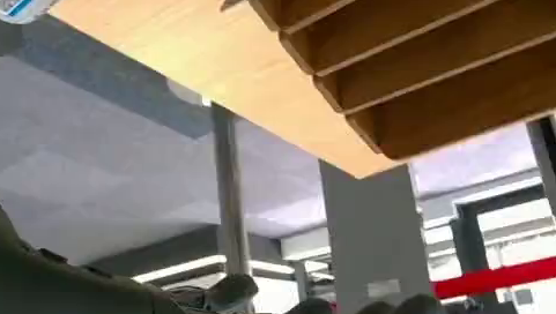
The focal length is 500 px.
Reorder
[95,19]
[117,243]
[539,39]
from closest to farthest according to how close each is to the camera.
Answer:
[539,39] < [95,19] < [117,243]

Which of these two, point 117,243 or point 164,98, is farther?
point 117,243

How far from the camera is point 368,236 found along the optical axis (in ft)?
3.547

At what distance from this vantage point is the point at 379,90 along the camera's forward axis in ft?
0.752

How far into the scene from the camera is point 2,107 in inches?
74.26

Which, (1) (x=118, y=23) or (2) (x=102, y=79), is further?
(2) (x=102, y=79)

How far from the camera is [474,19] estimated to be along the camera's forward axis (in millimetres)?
212

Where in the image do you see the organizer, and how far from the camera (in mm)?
[465, 30], 213 mm

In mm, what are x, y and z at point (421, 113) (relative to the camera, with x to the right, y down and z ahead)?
(73, -22, 250)

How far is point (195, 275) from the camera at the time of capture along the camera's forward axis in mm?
3343

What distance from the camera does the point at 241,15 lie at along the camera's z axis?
1.174 ft

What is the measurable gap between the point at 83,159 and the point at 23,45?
2.722 ft

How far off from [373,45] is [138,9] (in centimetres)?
19.1

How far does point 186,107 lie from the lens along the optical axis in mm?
1991

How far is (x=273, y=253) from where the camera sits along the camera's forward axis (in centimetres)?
385.3

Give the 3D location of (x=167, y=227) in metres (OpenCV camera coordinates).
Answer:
(-0.729, 0.474, 3.339)

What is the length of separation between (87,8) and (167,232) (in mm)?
3190

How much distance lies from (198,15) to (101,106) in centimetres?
170.0
